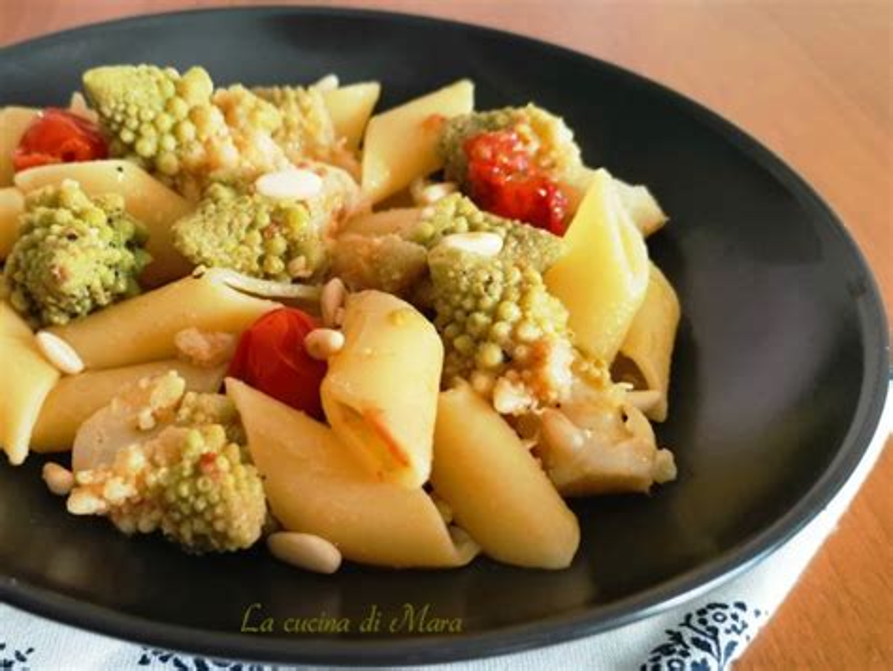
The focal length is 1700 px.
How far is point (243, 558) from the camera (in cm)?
27.3
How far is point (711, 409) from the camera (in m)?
0.307
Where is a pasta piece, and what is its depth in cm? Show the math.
Position in the image: (340, 490)
Opposite edges: (227, 392), (454, 566)
Size in the image = √((454 - 227)² + (566 - 392)²) = 286 px
Real size ≈ 4.6 cm
Depth = focal length · real size / size in the image = 1700 · 4.6 / 286 = 27.3 cm
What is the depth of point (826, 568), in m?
0.304
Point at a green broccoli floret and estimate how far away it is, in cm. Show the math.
Position in the image: (181, 483)
Opposite edges: (70, 494), (259, 475)
Size in the image = √((259 - 70)² + (494 - 475)²) = 190 px
Real size ≈ 3.0 cm
Depth = focal length · real size / size in the image = 1700 · 3.0 / 190 = 26.8 cm
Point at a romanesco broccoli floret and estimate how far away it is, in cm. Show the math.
Position in the image: (185, 125)
Opposite edges: (85, 91), (287, 161)
Size in the image = √((287 - 85)² + (161 - 91)²) = 214 px
Real size ≈ 4.1 cm
Depth = focal length · real size / size in the image = 1700 · 4.1 / 214 = 32.6 cm
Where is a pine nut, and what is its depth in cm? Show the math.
Position in the image: (304, 551)
Opposite edges: (268, 540), (340, 562)
Size in the image = √((340 - 268)² + (562 - 540)²) = 75 px
Real size ≈ 1.2 cm
Depth = focal length · real size / size in the image = 1700 · 1.2 / 75 = 27.2 cm
